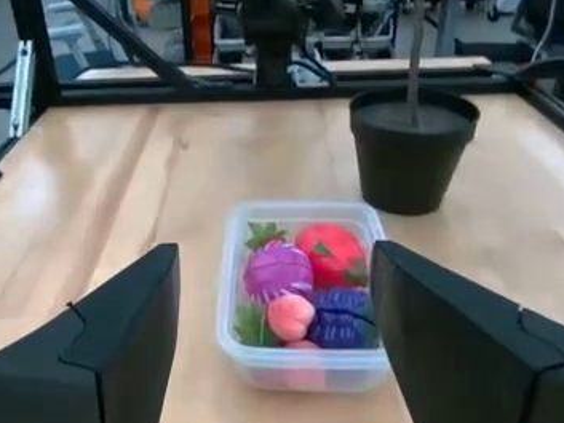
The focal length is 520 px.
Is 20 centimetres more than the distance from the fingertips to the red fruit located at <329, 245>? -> no
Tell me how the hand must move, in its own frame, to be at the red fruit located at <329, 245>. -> right by 7.3 centimetres / down by 13.9 centimetres / forward by 26.6 centimetres
